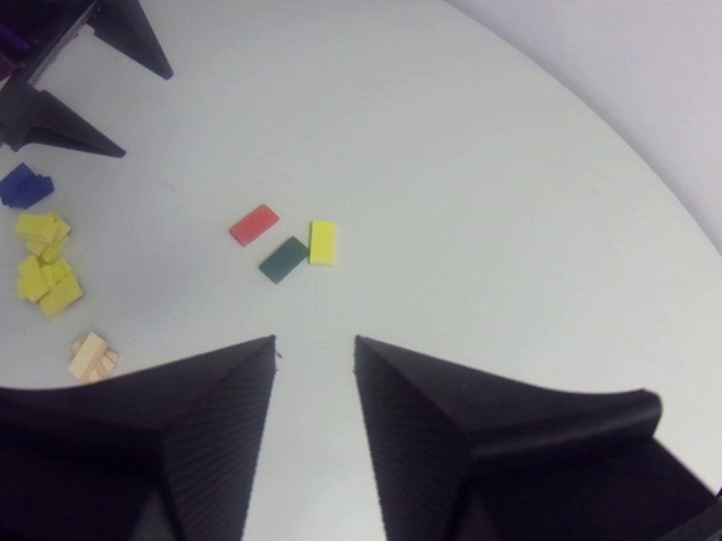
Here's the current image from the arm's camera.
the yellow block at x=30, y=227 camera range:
313 mm
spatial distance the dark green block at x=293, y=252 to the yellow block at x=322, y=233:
32 mm
